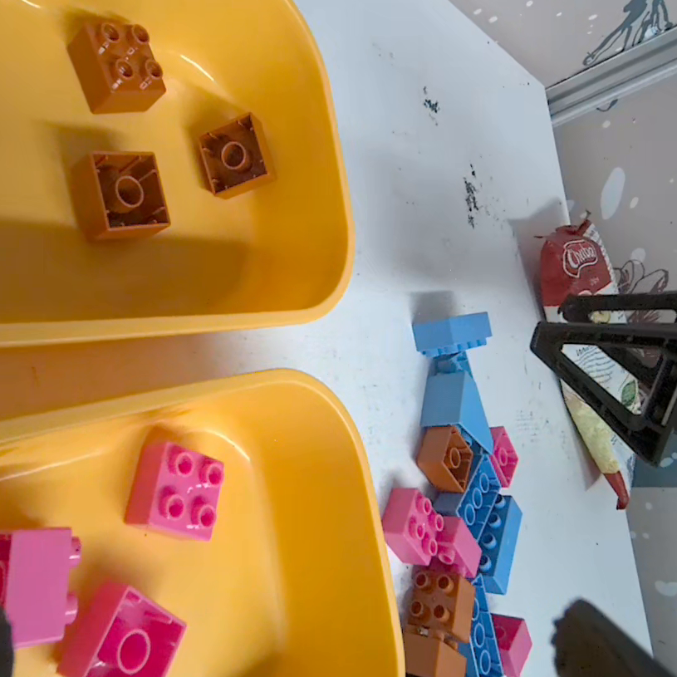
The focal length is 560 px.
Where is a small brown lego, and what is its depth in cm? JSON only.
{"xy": [115, 66], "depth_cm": 24.6}
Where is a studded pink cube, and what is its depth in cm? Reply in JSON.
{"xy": [177, 474], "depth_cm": 22.7}
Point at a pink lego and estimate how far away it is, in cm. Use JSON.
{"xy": [121, 644], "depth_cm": 19.8}
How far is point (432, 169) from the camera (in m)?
0.50
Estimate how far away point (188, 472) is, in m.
0.23
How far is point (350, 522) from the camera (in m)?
0.25
